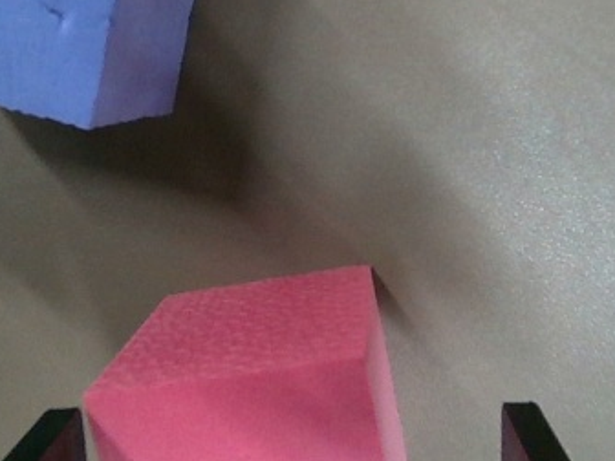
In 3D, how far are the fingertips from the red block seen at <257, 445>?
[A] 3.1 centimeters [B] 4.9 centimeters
A
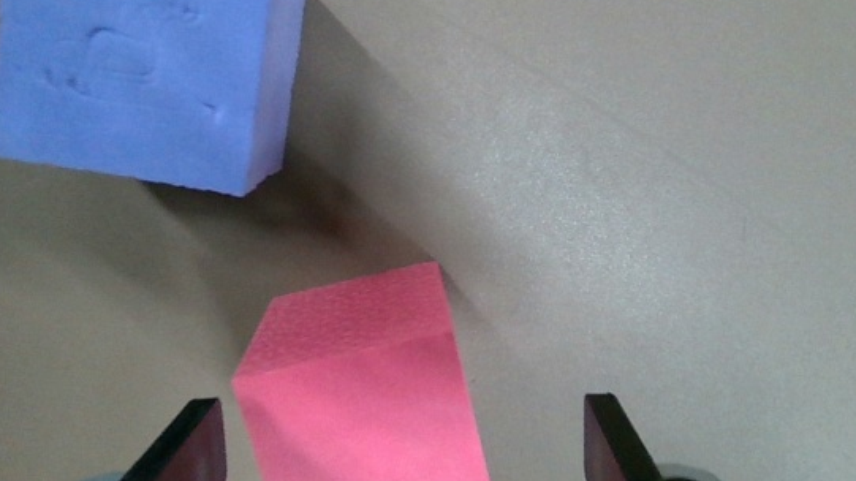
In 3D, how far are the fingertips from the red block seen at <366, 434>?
1.6 centimeters
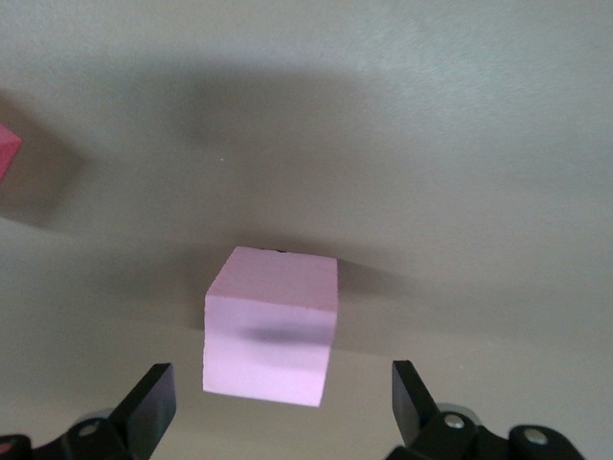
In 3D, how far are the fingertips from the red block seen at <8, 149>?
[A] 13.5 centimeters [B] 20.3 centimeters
B
